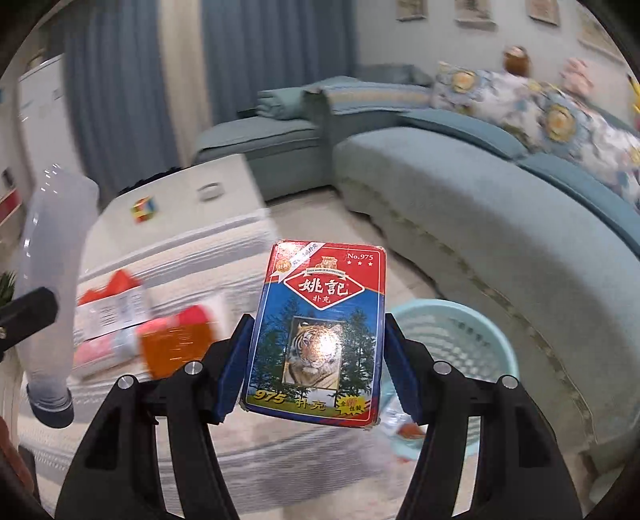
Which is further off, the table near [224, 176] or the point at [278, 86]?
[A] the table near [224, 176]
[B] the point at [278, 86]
B
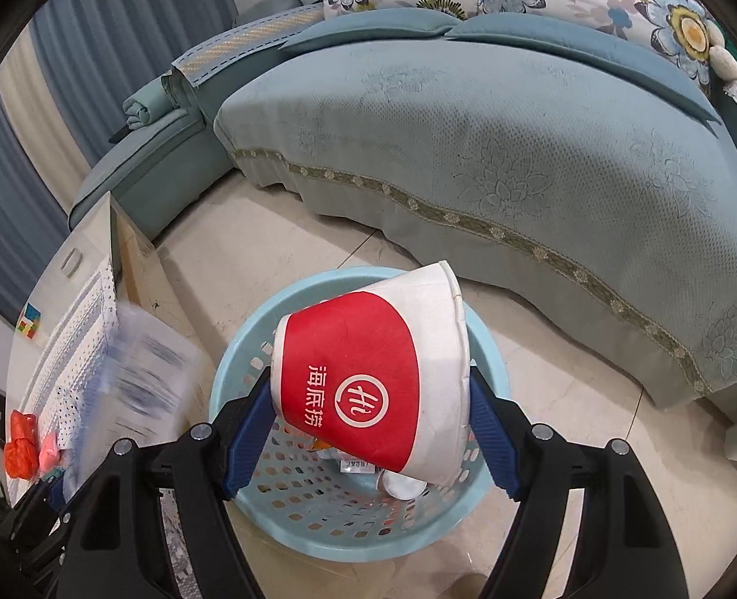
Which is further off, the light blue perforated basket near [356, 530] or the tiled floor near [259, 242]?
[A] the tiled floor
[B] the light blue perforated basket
A
